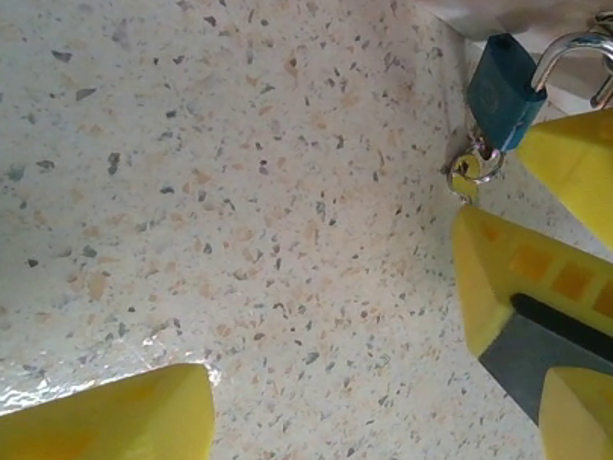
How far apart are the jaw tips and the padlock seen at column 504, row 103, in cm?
The distance separating the padlock seen at column 504, row 103 from the fingertips is 9.6 centimeters.

